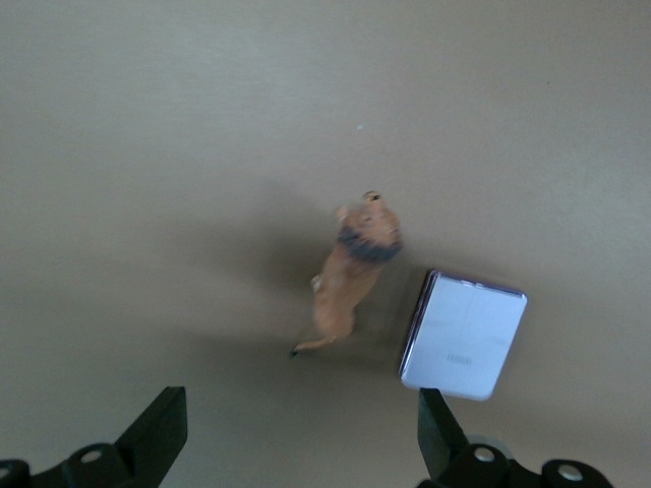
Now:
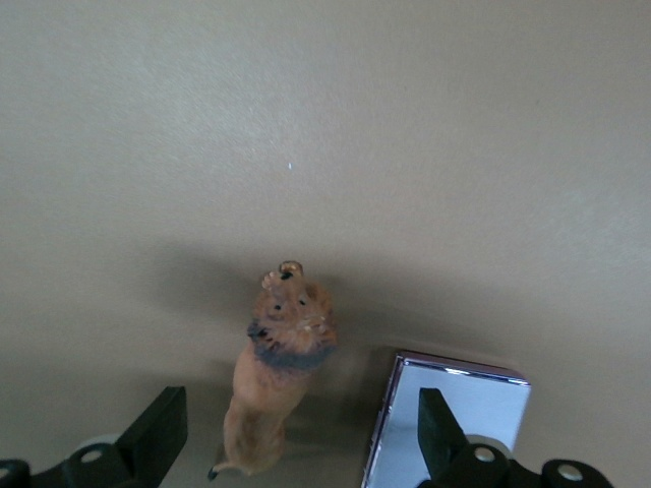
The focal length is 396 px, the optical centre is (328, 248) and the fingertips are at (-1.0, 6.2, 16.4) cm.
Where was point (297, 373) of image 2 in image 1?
[377, 264]
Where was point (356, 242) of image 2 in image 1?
[405, 186]
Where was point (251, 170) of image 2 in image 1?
[330, 129]
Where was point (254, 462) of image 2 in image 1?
[336, 332]
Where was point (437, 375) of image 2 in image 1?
[460, 287]
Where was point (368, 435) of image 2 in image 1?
[406, 331]
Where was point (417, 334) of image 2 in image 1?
[445, 260]
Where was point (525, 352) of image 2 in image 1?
[524, 276]
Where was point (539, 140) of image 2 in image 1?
[547, 113]
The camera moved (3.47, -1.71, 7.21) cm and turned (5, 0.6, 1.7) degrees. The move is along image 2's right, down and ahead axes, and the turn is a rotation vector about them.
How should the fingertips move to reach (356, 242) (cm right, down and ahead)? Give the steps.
In image 1: (405, 186)
Lens distortion: small
With the camera's turn undone = (405, 186) rotated by (-5, -0.6, -1.7) degrees = (399, 219)
Shift in x = 399 - 356 = 43 px
Pixels from centre = 399 - 328 = 71 px
Depth = (focal length * move right - pixels from centre * move ahead) / shift = (396 * 3.47 - 71 * 7.21) / 43 = (1374.12 - 511.91) / 43 = 862.21 / 43 = 20.1 cm
Right of the camera = (x - centre x) * depth / focal length = (356 - 328) * 20.1 / 396 = 1.4 cm
Down from the camera = (y - centre y) * depth / focal length = (242 - 248) * 20.1 / 396 = -0.3 cm
From the fingertips = (right, down, depth) - fingertips = (1.4, -0.3, 20.1) - (-1.0, 6.2, 16.4) = (2.4, -6.5, 3.7) cm
Would the fingertips close on that exact spot? no
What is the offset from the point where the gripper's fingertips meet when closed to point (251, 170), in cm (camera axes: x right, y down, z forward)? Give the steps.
In image 1: (330, 129)
Lens distortion: small
With the camera's turn undone = (330, 129) rotated by (-5, -0.6, -1.7) degrees = (323, 166)
Shift in x = 323 - 251 = 72 px
Pixels from centre = 323 - 328 = -5 px
Depth = (focal length * move right - pixels from centre * move ahead) / shift = (396 * 3.47 - (-5) * 7.21) / 72 = (1374.12 - (-36.05)) / 72 = 1410.17 / 72 = 19.6 cm
Right of the camera = (x - centre x) * depth / focal length = (251 - 328) * 19.6 / 396 = -3.8 cm
Down from the camera = (y - centre y) * depth / focal length = (170 - 248) * 19.6 / 396 = -3.9 cm
From the fingertips = (right, down, depth) - fingertips = (-3.8, -3.9, 19.6) - (-1.0, 6.2, 16.4) = (-2.8, -10.1, 3.2) cm
Would the fingertips close on that exact spot? no
